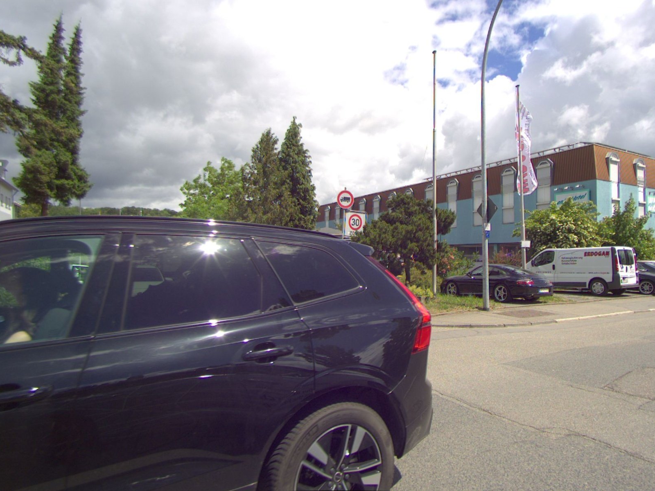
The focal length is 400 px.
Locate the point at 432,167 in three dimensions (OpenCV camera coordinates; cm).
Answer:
(356, -254, 1350)

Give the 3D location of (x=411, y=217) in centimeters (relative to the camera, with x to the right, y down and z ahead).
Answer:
(260, -84, 1232)

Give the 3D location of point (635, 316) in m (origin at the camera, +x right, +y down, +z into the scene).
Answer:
(8.32, 1.82, 10.56)

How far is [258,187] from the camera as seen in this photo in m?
30.7

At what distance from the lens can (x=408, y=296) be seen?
8.19 feet

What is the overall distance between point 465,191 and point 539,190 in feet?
29.6

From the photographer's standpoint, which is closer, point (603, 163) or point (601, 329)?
point (601, 329)

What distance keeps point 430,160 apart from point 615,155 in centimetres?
3170

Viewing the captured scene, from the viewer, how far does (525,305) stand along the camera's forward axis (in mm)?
12207

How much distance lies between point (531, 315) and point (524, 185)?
7923 mm

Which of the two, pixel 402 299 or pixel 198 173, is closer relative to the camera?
pixel 402 299

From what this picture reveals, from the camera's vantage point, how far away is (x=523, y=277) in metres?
13.2

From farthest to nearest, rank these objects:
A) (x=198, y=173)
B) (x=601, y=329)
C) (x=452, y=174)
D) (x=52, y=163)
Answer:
(x=452, y=174) > (x=198, y=173) > (x=52, y=163) > (x=601, y=329)

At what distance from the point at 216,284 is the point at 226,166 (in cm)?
4133

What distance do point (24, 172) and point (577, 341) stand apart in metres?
20.7

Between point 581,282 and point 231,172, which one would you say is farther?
point 231,172

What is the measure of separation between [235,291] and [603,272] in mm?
17889

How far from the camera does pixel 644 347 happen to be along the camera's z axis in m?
6.63

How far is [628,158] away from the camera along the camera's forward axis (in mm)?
36408

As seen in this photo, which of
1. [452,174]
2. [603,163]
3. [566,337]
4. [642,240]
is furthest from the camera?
[452,174]

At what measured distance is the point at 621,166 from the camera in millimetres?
35400

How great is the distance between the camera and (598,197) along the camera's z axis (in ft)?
108

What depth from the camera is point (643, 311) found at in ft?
37.9
